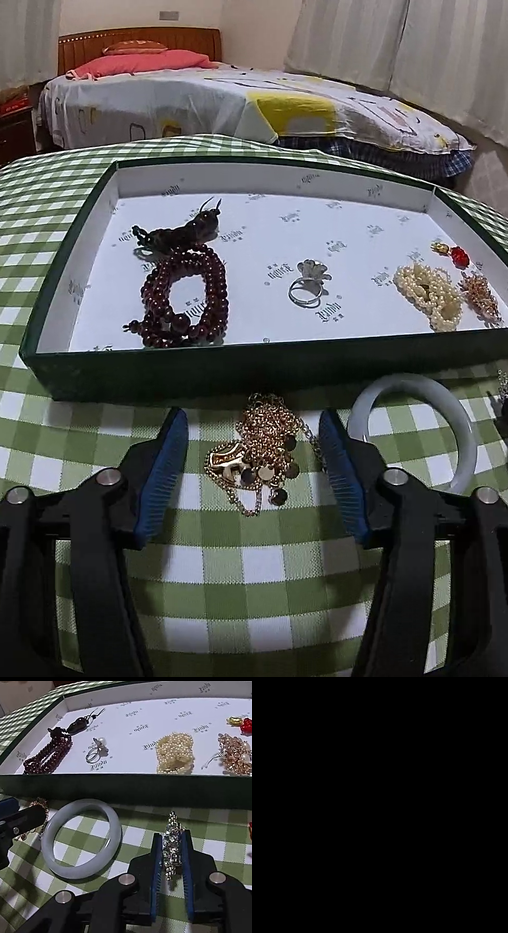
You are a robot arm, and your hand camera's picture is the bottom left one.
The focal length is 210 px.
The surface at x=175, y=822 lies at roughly 12.7 cm from the camera.
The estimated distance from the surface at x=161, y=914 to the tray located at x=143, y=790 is 8.5 cm.
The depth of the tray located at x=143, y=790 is 14.7 cm.
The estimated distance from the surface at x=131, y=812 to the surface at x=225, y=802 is 7.3 cm.
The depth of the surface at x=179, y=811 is 15.1 cm.
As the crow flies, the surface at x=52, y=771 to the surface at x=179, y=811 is 15.8 cm.
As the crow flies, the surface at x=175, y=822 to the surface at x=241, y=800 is 5.0 cm.
